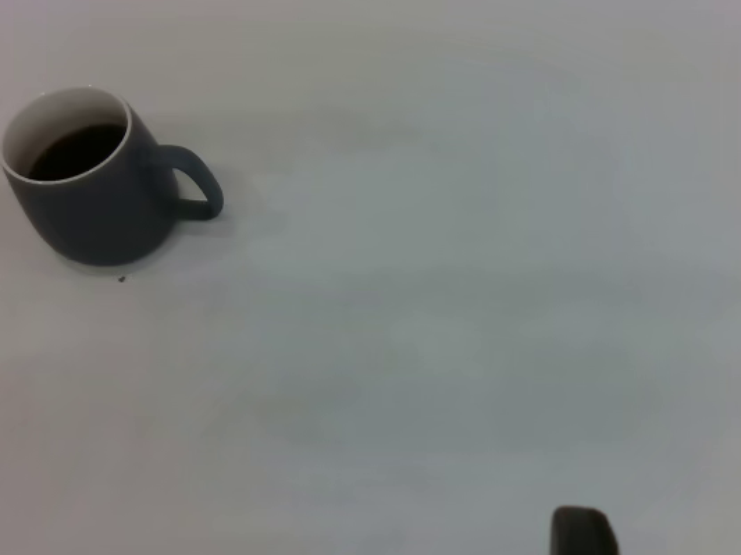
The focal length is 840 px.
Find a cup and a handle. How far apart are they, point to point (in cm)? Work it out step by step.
Cup: pixel (106, 214), depth ≈ 52.4 cm
Handle: pixel (181, 159), depth ≈ 54.2 cm
Offset in the image plane ≈ 5.6 cm
Depth offset = 54.2 - 52.4 = 1.8 cm
Total distance = √(offset in the image plane² + depth offset²) = √(5.6² + 1.8²) = 5.9 cm
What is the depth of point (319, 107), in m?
0.634
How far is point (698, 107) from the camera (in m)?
0.627
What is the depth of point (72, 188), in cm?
49.9
